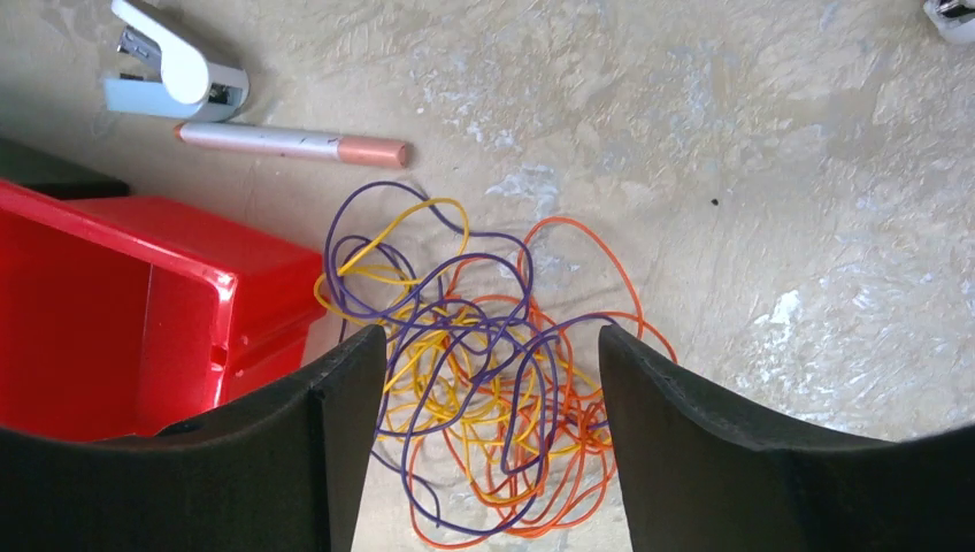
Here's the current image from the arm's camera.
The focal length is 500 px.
* **the red bin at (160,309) ahead of fingertips along the gripper's axis:** 81 mm
* **the small white stapler at (201,91) ahead of fingertips along the gripper's axis:** 126 mm
* **sideways offset of the small white stapler at (201,91) from fingertips:** 132 mm to the left
* **lateral correction for the red bin:** left
